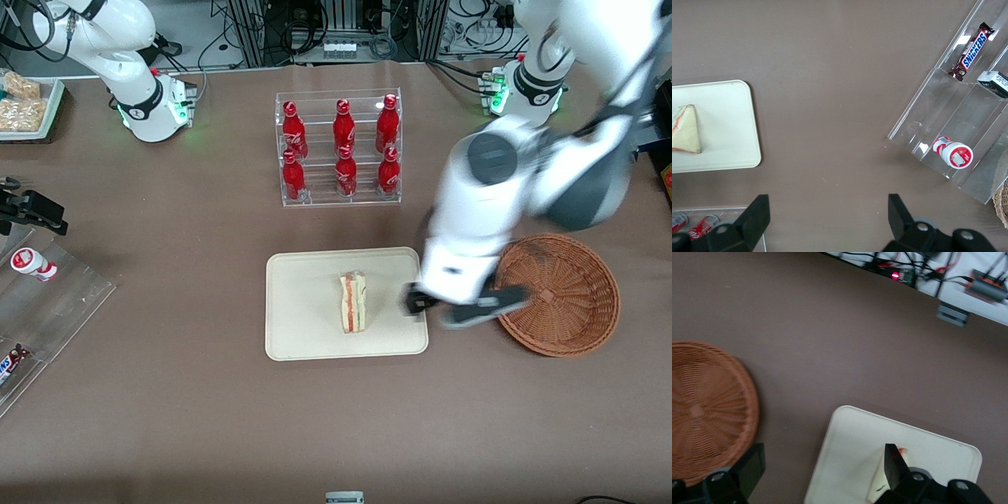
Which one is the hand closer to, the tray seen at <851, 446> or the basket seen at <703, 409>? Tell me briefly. The tray — that one's closer.
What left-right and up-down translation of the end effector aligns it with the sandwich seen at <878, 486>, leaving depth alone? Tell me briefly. Just 9.6 cm to the right and 23.1 cm down.
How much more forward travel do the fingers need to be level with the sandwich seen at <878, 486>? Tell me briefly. Estimated 25.7 cm.
